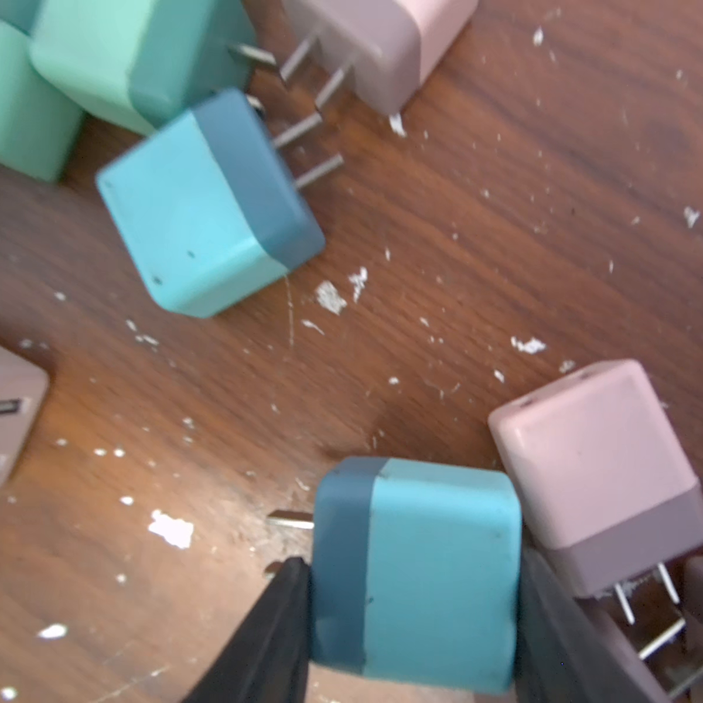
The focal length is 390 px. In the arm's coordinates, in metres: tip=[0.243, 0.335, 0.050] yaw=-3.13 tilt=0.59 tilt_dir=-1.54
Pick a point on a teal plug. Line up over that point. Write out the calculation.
Teal plug: at (442, 548)
Going straight down, the gripper lands at: (397, 579)
Gap right in the image: about 0.010 m
Gap up in the image: about 0.009 m
Image right, in the arm's axes = (cos(yaw), sin(yaw)) = (cos(-3.13), sin(-3.13)) = (-1.000, -0.012)
Image up, in the arm's axes = (-sin(yaw), cos(yaw)) = (0.012, -1.000)
Move = gap right * image right + gap up * image up = 0.010 * (-1.000, -0.012) + 0.009 * (0.012, -1.000) = (-0.010, -0.009) m
New position = tip + move = (0.243, 0.335) + (-0.010, -0.009) = (0.233, 0.326) m
Length of the move = sqrt((-0.010)^2 + (-0.009)^2) = 0.013 m
Lined up before the move (within 0.02 m)? 0.013 < 0.02, so yes
